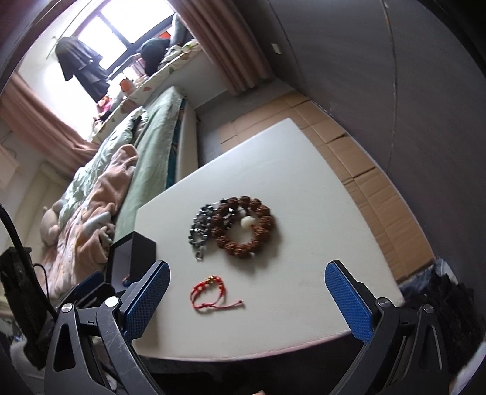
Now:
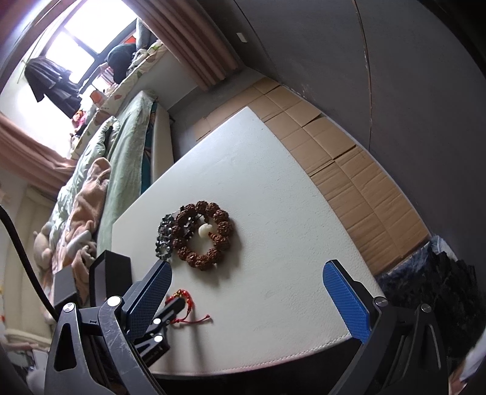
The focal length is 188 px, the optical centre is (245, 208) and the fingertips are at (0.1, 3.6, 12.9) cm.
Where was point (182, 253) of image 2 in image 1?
[221, 241]
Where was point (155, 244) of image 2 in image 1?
[189, 232]
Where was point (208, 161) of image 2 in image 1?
[250, 162]
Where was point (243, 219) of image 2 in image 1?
[283, 216]
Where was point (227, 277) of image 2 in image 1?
[264, 266]
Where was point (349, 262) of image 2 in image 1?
[375, 266]
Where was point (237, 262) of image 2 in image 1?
[276, 254]
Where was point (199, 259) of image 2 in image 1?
[240, 247]
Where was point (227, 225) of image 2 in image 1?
[270, 219]
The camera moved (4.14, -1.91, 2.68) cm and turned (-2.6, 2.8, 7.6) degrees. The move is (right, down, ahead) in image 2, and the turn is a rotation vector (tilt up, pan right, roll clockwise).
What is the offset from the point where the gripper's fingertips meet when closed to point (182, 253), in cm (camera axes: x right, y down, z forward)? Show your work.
Same point in image 1: (221, 241)
Lens distortion: too large to triangulate
Estimated depth ≈ 22.7 cm
Right of the camera ≈ -8.2 cm
Down from the camera ≈ 5.7 cm
From the fingertips = (right, down, depth) − fingertips = (-8.2, 5.7, 22.7) − (0.1, 3.6, 12.9) = (-8.3, 2.1, 9.8) cm
Between the fingers? no
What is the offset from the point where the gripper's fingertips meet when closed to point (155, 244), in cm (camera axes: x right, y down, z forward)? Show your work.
Same point in image 1: (189, 232)
Lens distortion: too large to triangulate
Estimated depth ≈ 27.3 cm
Right of the camera ≈ -14.4 cm
Down from the camera ≈ 5.8 cm
From the fingertips = (right, down, depth) − fingertips = (-14.4, 5.8, 27.3) − (0.1, 3.6, 12.9) = (-14.5, 2.2, 14.4) cm
Between the fingers? no
